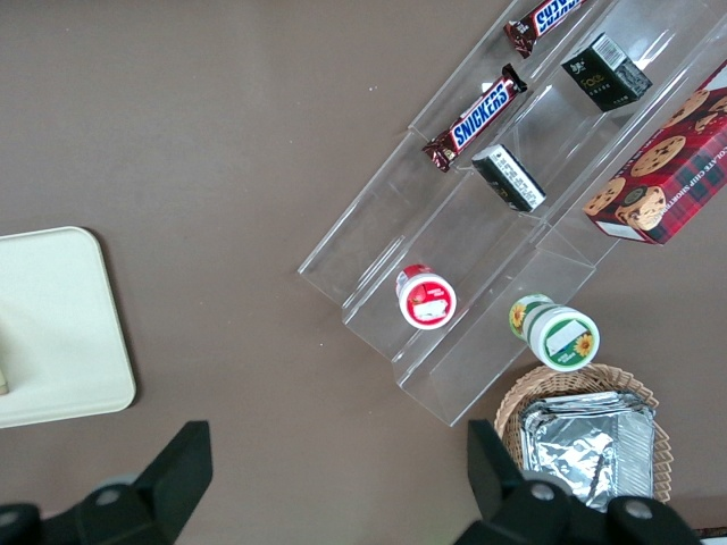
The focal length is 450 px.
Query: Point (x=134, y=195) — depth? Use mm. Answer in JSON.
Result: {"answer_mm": 586}
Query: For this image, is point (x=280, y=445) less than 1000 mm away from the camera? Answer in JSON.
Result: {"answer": true}
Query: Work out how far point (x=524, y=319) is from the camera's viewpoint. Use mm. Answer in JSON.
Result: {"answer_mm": 434}
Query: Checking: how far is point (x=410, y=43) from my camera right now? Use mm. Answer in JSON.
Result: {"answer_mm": 562}
